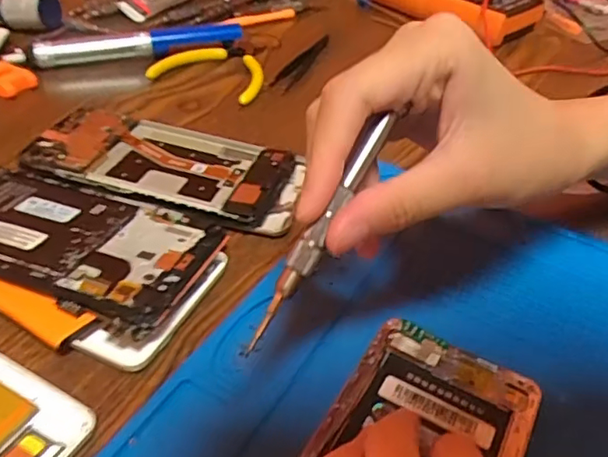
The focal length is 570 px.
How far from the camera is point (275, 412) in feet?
0.752

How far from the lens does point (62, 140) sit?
34.6 cm

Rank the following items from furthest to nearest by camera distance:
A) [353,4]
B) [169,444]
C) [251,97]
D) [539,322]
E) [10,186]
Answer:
1. [353,4]
2. [251,97]
3. [10,186]
4. [539,322]
5. [169,444]

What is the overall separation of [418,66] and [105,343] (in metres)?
0.170

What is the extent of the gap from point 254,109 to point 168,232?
0.524ft

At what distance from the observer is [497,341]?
262 mm

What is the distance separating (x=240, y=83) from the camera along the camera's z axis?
44.9cm

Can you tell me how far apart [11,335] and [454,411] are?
18.9cm

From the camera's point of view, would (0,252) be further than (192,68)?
No

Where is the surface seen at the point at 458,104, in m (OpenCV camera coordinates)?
(0.054, -0.043, 0.199)

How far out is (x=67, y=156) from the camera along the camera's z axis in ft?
1.095

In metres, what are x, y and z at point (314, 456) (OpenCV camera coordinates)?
(0.004, 0.082, 0.207)

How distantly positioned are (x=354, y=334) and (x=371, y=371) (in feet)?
0.081

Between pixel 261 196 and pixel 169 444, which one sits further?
pixel 261 196

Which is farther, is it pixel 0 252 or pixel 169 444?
pixel 0 252

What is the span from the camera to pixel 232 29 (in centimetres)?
48.2

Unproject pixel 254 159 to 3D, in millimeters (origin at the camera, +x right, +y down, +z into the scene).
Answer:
(-30, -42, 349)

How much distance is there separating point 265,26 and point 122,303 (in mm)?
360

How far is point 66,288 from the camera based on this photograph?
0.246 metres

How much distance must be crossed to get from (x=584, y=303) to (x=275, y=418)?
167 millimetres

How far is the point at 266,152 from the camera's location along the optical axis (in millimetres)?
348

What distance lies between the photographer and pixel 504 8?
52.4cm

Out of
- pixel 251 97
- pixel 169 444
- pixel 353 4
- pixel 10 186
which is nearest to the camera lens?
pixel 169 444
